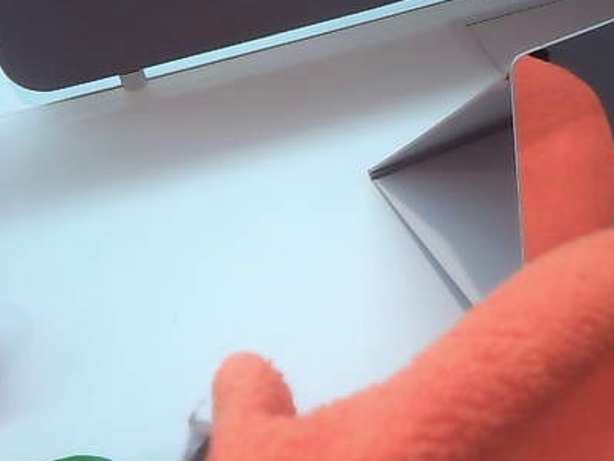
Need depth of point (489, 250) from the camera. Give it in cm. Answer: 49.7 centimeters
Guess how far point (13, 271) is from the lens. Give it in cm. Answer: 53.3 centimeters
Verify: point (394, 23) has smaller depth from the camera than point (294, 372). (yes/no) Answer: No
